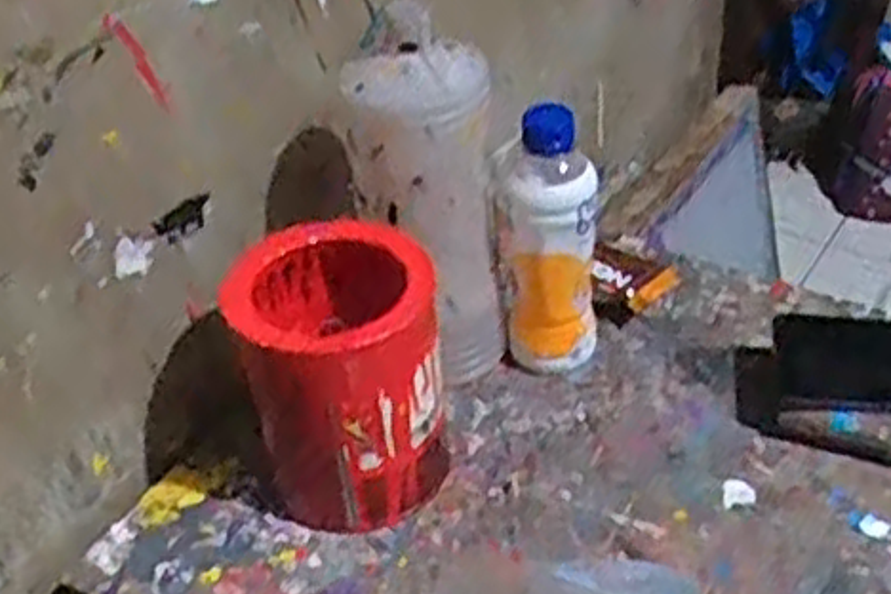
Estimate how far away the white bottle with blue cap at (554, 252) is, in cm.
70.1
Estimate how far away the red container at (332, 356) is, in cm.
63.6
